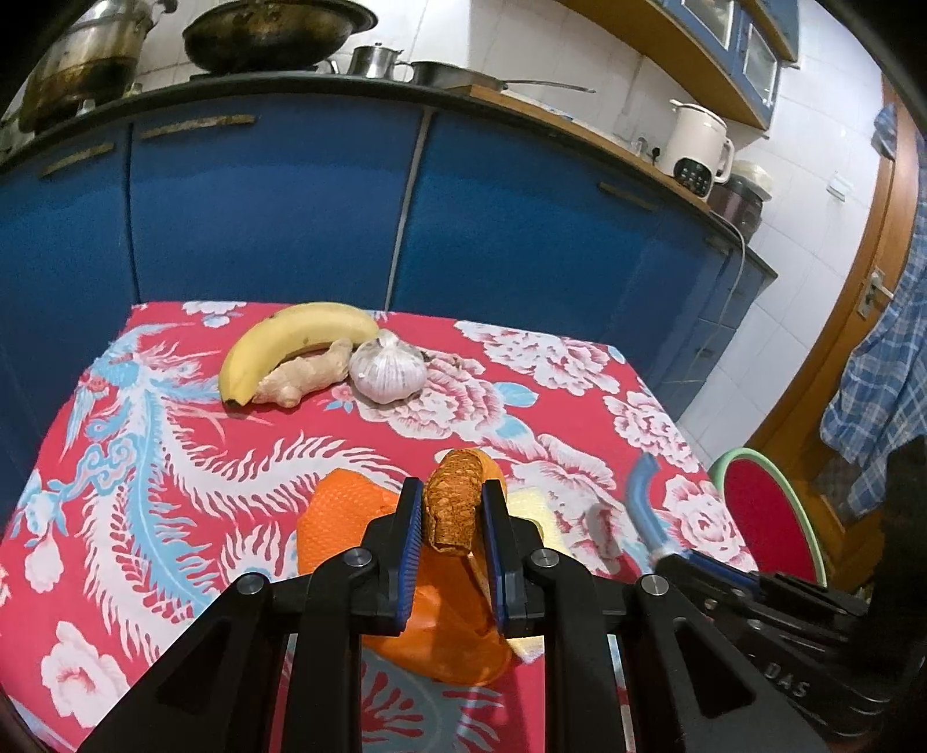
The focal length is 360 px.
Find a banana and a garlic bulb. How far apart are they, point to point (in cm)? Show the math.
Banana: pixel (300, 328), depth ≈ 25.2 cm
Garlic bulb: pixel (387, 369), depth ≈ 23.5 cm
Difference across the image ≈ 8.1 cm
Depth difference = 25.2 - 23.5 = 1.7 cm
Distance = √(difference across the image² + depth difference²) = √(8.1² + 1.7²) = 8.3 cm
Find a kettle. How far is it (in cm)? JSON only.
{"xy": [696, 155], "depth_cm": 59.0}
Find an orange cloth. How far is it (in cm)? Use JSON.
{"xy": [449, 642], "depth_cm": 12.1}
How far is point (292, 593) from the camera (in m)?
0.07
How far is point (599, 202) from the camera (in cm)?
49.9
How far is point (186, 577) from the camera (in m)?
0.12
